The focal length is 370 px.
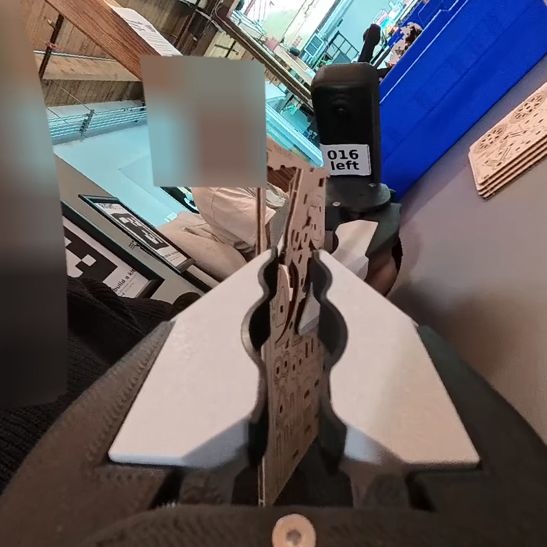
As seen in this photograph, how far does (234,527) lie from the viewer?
0.165 feet

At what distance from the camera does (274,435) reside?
0.555ft

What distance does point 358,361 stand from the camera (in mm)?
81

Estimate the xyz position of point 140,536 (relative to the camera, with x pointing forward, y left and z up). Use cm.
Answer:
(5.0, 1.8, -3.6)

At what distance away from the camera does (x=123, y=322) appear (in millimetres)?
368

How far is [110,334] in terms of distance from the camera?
0.36 metres

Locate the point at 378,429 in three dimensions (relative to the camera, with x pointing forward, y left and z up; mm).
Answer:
(66, -20, -29)

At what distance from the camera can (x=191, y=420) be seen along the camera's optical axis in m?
0.07

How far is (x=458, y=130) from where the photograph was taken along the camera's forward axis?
1.417 ft

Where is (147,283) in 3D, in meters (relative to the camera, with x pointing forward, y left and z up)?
(0.817, 0.269, -0.025)

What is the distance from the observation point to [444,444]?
0.06 m

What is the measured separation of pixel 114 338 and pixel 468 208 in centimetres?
34.4

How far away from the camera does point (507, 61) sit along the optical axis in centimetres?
38.9

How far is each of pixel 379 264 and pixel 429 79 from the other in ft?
0.88
